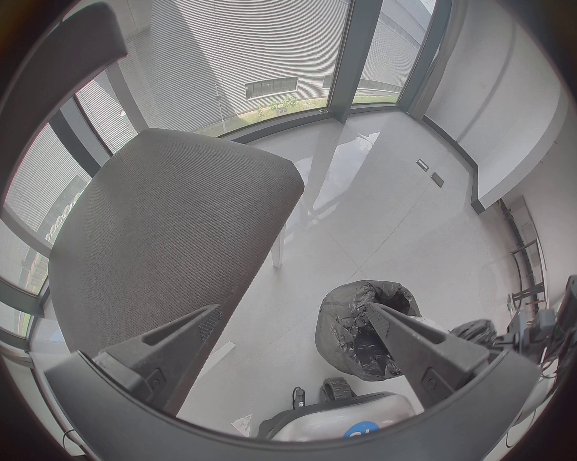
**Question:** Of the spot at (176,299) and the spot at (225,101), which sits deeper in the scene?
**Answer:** Between the spot at (176,299) and the spot at (225,101), the one lying at greater depth is the spot at (225,101).

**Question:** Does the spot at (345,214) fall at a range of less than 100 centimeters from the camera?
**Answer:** Yes.

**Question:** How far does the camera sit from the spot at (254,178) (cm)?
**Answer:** The spot at (254,178) sits 15.0 centimeters from the camera.

